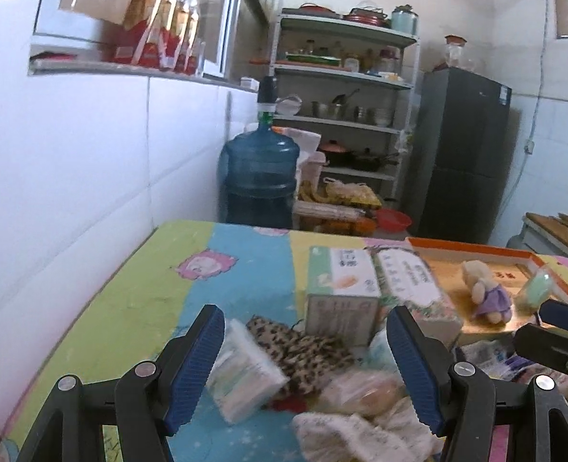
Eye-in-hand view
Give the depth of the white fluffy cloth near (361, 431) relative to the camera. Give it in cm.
13.9 cm
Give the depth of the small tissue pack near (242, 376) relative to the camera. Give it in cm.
19.6 cm
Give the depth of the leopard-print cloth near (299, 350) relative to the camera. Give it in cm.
24.0 cm
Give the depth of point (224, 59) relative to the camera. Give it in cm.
108.1 cm
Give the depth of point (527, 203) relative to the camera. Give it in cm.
156.7 cm
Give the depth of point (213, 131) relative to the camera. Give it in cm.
84.9 cm
